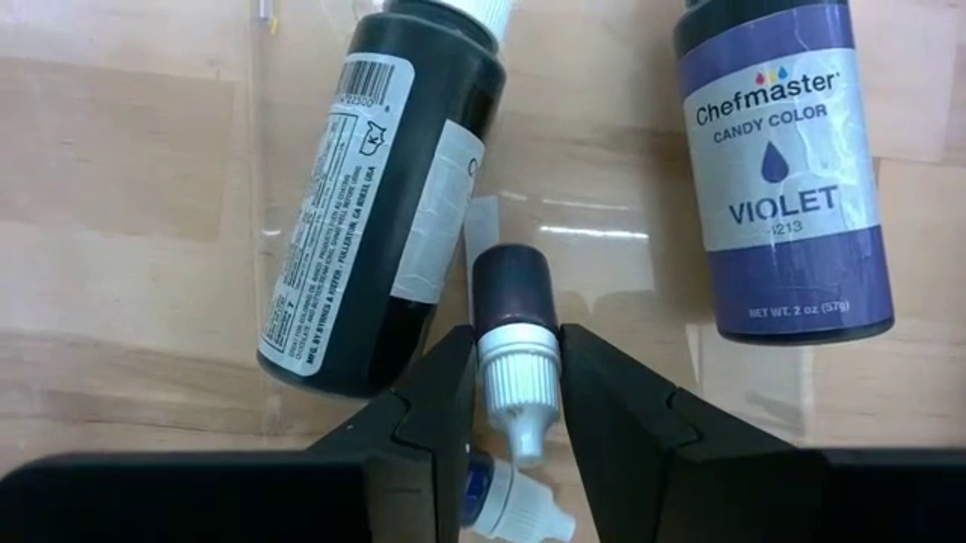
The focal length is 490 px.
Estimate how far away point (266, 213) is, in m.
0.132
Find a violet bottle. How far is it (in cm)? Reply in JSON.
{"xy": [781, 168], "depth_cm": 10.3}
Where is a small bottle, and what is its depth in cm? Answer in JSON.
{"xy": [513, 340], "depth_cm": 9.5}
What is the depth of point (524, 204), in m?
0.134
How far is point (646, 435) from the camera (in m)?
0.064
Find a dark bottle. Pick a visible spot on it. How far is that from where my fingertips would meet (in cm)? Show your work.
Where the fingertips would meet: pixel (527, 352), depth ≈ 10.9 cm
Dark bottle: pixel (385, 198), depth ≈ 9.0 cm
Forward = object depth − fingertip depth = 9.0 − 10.9 = -1.9 cm
Right of the fingertips ≈ -2.8 cm
Down from the fingertips ≈ -3.1 cm
Straight-line distance = √(forward² + right² + down²) = √((-1.9)² + (-2.8)² + (-3.1)²) = 4.6 cm
